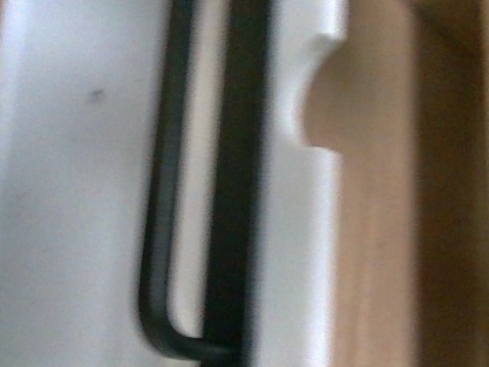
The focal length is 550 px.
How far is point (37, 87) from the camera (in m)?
0.32
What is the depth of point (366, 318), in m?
0.28
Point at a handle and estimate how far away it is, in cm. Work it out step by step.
Position in the image: (220, 349)
Edges: (151, 170), (258, 176)
Size in the image = √((258 − 151)² + (176 − 170)²) = 107 px
True size ≈ 3.5 cm
Distance = focal length × true size ÷ size in the image = 550 × 3.5 ÷ 107 = 18.0 cm
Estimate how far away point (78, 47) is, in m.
0.34
